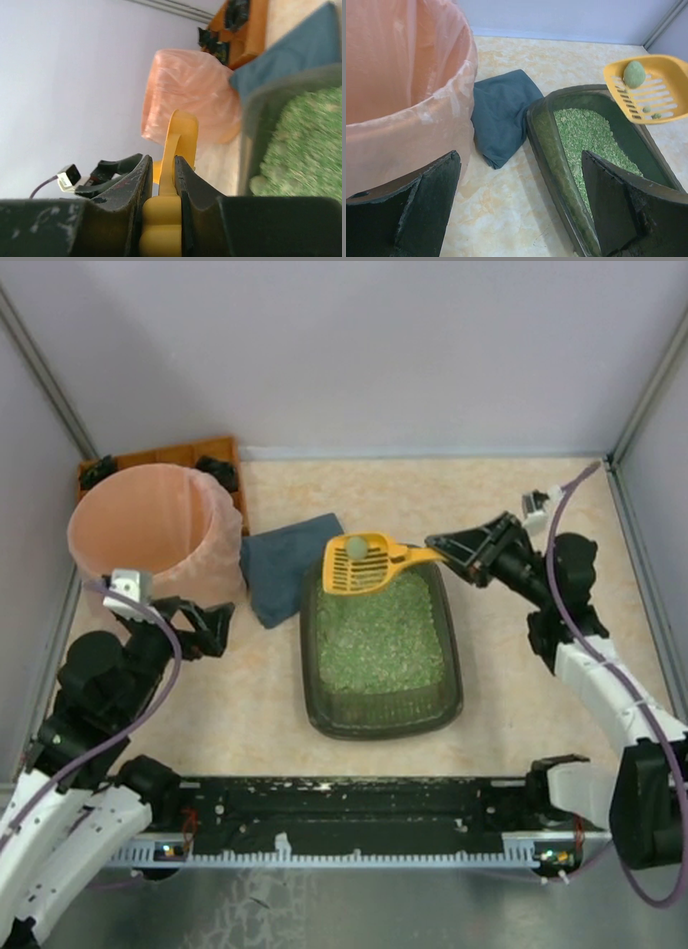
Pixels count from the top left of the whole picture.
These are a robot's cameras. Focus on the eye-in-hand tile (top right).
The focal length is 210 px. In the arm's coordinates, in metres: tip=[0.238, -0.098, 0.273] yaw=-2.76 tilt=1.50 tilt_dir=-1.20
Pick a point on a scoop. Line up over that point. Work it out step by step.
Scoop: pixel (661, 85)
Spot straight below the gripper: (486, 227)
Error right in the picture ≈ 0.208 m
Error up in the picture ≈ 0.151 m
Picture right, in the arm's axes = (cos(yaw), sin(yaw)) = (cos(-2.76), sin(-2.76)) = (-0.928, -0.372)
Picture up, in the arm's axes = (-sin(yaw), cos(yaw)) = (0.372, -0.928)
Move = error right * picture right + error up * picture up = 0.208 * (-0.928, -0.372) + 0.151 * (0.372, -0.928) = (-0.137, -0.218) m
Target = tip + move = (0.238, -0.098) + (-0.137, -0.218) = (0.101, -0.316) m
Length of the move = sqrt((-0.137)^2 + (-0.218)^2) = 0.257 m
Lined up already (within 0.02 m)? 0.257 >= 0.02, so no
